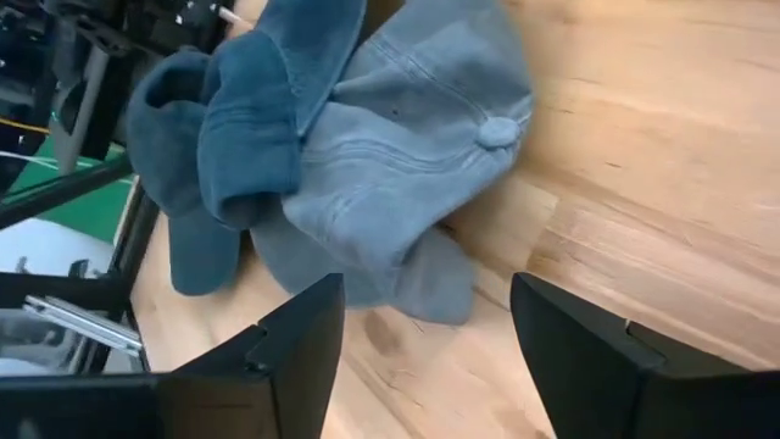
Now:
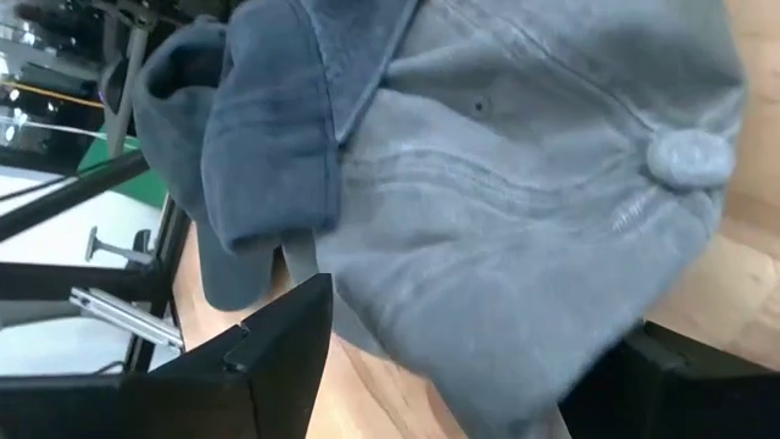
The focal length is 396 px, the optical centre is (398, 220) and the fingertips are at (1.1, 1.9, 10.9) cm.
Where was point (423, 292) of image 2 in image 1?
[350, 201]
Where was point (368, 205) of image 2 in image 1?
[319, 178]
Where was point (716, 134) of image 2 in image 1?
[512, 119]
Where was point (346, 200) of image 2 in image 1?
[304, 175]
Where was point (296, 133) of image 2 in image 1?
[270, 129]
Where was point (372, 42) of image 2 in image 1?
[323, 69]
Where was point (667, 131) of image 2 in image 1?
[490, 120]
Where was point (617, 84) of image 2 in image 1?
[471, 95]
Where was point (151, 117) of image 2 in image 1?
[146, 122]
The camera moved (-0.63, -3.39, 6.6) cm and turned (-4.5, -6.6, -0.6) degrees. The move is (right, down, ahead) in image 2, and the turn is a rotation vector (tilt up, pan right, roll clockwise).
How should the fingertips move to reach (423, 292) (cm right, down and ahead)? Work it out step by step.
Match in image 1: (350, 201)
Lens distortion: small
Corrected for the turn = (350, 201) rotated by (4.5, 6.6, 0.6) degrees = (396, 170)
Parallax in y = 170 − 292 = -122 px
Pixels from centre = 170 − 220 = -50 px
Depth = (focal length × move down − pixels from centre × move ahead) / parallax = (396 × (-3.39) − (-50) × 6.6) / (-122) = (-1342.44 − (-330)) / (-122) = -1012.44 / (-122) = 8.3 cm
Right of the camera = (x − centre x) × depth / focal length = (423 − 398) × 8.3 / 396 = 0.5 cm
Down from the camera = (y − centre y) × depth / focal length = (292 − 220) × 8.3 / 396 = 1.5 cm
Offset = (right, down, depth) − fingertips = (0.5, 1.5, 8.3) − (1.1, 1.9, 10.9) = (-0.6, -0.4, -2.6) cm
Between the fingers? maybe
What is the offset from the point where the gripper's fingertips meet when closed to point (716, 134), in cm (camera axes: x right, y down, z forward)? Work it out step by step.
Match in image 1: (512, 119)
Lens distortion: small
Corrected for the turn = (512, 119) rotated by (4.5, 6.6, 0.6) degrees = (568, 82)
Parallax in x = 568 − 716 = -148 px
Pixels from centre = 568 − 398 = 170 px
Depth = (focal length × move right − pixels from centre × move ahead) / parallax = (396 × (-0.63) − 170 × 6.6) / (-148) = (-249.48 − 1122) / (-148) = -1371.48 / (-148) = 9.3 cm
Right of the camera = (x − centre x) × depth / focal length = (716 − 398) × 9.3 / 396 = 7.5 cm
Down from the camera = (y − centre y) × depth / focal length = (134 − 220) × 9.3 / 396 = -2.0 cm
Offset = (right, down, depth) − fingertips = (7.5, -2.0, 9.3) − (1.1, 1.9, 10.9) = (6.4, -3.9, -1.6) cm
Between the fingers? no
